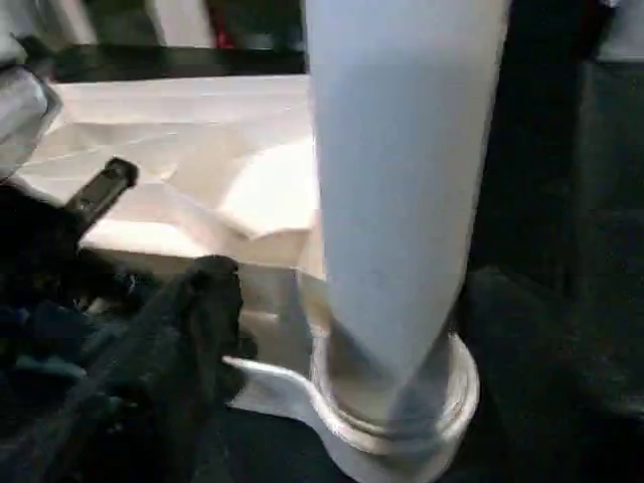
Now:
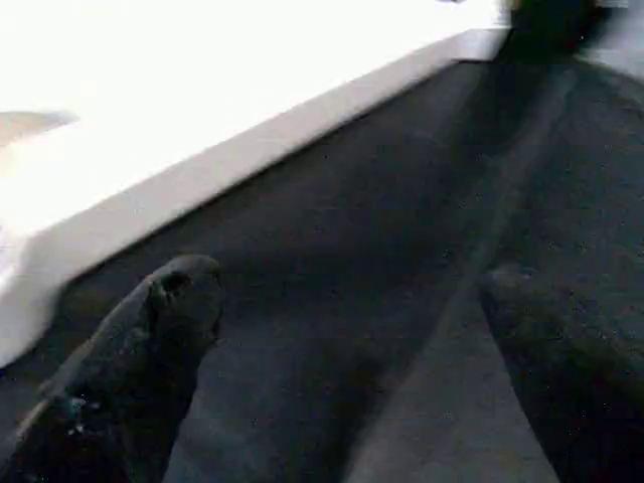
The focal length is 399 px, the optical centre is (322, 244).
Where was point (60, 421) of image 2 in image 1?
on the gripper
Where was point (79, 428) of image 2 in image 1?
on the gripper
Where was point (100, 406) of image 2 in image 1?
on the gripper
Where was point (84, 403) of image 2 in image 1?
on the gripper
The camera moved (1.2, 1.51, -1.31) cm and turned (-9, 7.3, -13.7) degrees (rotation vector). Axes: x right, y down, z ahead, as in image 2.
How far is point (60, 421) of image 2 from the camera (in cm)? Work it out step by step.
In image 1: it moves with the camera, so can't triangulate
Depth ≈ 5.5 cm
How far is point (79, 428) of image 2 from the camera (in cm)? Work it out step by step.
In image 1: it moves with the camera, so can't triangulate
Depth ≈ 5.6 cm
